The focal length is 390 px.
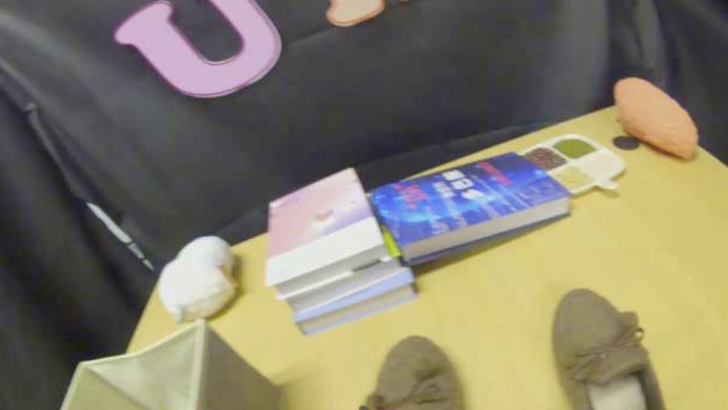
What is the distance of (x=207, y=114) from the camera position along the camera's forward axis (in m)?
0.770

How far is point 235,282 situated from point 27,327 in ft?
1.404

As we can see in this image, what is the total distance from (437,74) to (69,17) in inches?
31.99

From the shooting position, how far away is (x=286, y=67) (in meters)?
0.744

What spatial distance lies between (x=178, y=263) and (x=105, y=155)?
0.427m

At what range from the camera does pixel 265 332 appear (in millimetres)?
511

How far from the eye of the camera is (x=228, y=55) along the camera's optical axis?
2.348 feet

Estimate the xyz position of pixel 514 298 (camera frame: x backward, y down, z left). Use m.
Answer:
(-0.423, 0.114, -0.182)

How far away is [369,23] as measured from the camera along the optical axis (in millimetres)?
712

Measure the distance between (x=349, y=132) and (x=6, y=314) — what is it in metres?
0.807

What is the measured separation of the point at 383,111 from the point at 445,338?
563mm

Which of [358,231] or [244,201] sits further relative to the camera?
[244,201]

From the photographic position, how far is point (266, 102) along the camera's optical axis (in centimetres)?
77.7

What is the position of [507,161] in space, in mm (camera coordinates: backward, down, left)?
(-623, -91, -243)

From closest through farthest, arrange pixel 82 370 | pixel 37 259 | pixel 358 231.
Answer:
pixel 82 370 → pixel 358 231 → pixel 37 259

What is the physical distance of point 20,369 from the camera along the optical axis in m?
0.422

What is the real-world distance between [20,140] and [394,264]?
86.7cm

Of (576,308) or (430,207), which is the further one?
(430,207)

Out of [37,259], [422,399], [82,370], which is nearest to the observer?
[422,399]

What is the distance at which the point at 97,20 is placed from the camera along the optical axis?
621 mm

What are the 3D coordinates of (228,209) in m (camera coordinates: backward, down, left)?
(-0.883, 0.008, 0.317)

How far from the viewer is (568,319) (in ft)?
1.042

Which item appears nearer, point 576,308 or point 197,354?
point 197,354
